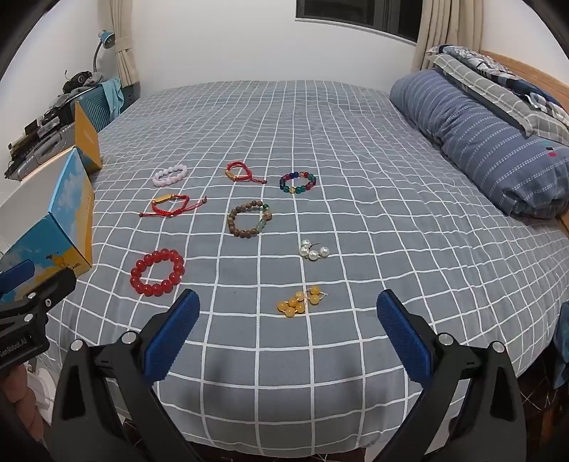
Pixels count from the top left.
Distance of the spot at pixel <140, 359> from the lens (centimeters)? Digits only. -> 5.3
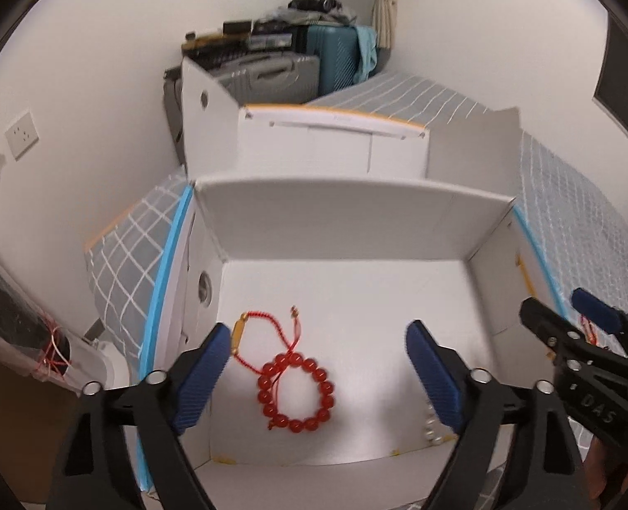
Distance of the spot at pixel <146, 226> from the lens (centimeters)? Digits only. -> 30.6
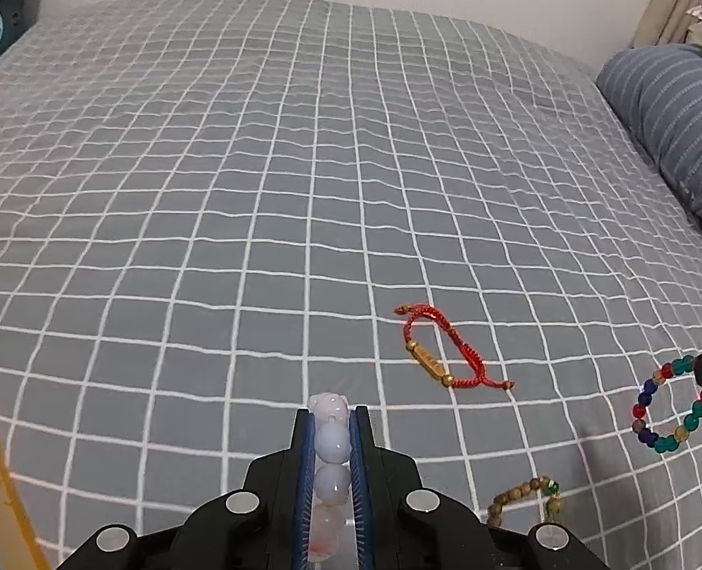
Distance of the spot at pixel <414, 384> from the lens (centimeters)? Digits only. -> 27.1
